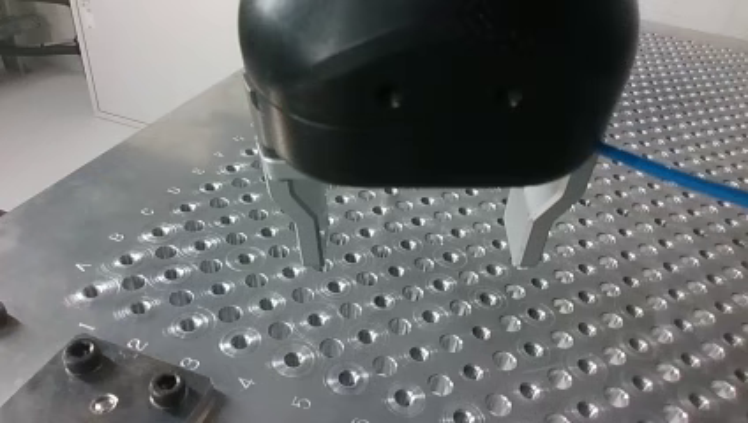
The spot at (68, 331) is 0.0 cm above the work surface.
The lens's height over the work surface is 15.0 cm.
